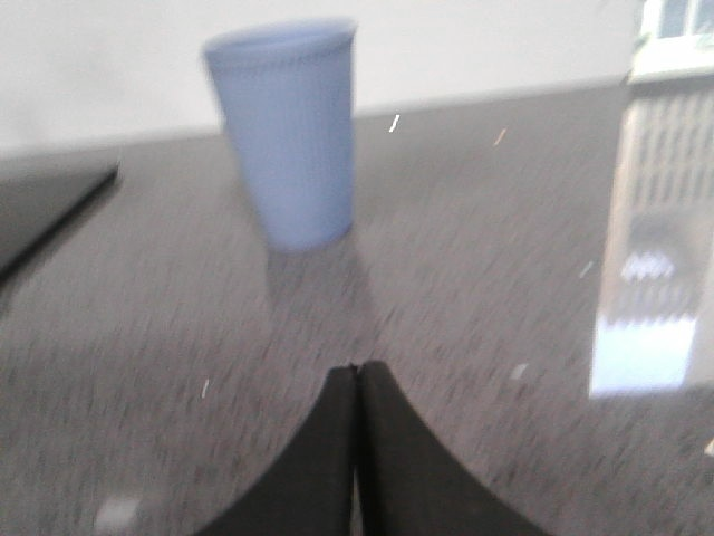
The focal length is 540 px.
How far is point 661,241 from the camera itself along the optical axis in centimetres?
28.0

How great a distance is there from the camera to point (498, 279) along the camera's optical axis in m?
0.266

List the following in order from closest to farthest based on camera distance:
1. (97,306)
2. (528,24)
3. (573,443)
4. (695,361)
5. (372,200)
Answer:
1. (573,443)
2. (695,361)
3. (97,306)
4. (372,200)
5. (528,24)

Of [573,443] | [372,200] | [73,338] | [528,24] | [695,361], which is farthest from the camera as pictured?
[528,24]

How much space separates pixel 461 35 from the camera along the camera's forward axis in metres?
0.507

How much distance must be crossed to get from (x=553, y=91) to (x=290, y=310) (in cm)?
38.9

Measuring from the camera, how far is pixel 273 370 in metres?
0.228

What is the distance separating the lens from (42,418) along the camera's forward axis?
220 millimetres

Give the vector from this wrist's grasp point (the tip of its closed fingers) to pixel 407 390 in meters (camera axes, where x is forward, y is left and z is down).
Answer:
(0.092, -0.017, 0.019)

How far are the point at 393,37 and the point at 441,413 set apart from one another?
1.332 feet

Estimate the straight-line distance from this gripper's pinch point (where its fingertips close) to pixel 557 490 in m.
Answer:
0.085

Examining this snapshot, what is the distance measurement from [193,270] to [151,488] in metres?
0.146

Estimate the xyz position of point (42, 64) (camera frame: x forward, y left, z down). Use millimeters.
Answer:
(529, 306, -185)

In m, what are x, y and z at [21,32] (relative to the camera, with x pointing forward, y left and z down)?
(0.520, 0.321, -0.211)

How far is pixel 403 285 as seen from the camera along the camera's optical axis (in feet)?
0.892

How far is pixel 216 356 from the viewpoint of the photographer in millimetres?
240

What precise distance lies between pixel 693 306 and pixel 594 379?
6.7 centimetres

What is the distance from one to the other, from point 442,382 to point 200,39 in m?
0.434

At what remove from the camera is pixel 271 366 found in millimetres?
230

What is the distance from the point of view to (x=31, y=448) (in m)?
0.207

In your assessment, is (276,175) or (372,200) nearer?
(276,175)

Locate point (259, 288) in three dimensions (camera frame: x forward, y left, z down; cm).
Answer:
(28.5, 5.3, 1.7)

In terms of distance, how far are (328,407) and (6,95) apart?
602 millimetres

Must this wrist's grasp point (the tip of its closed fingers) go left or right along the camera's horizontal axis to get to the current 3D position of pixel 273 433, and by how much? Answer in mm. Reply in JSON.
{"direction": "left", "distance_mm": 32}

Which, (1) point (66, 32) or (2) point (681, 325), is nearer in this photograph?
(2) point (681, 325)

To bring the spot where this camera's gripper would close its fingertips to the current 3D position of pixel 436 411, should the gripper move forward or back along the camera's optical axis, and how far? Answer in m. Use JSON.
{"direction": "forward", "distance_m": 0.081}

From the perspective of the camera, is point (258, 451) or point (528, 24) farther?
point (528, 24)
